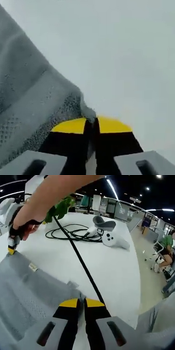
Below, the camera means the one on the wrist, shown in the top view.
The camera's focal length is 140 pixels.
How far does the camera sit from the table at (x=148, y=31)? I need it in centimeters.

I'd say 20.6 cm.

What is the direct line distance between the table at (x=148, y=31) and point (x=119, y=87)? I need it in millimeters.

Approximately 115 mm.

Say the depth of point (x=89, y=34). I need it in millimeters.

Estimated at 199 mm.

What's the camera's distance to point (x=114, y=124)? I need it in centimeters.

Somewhere near 10.4 cm.

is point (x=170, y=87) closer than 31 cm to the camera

Yep.

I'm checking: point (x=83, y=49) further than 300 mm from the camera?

Nope.

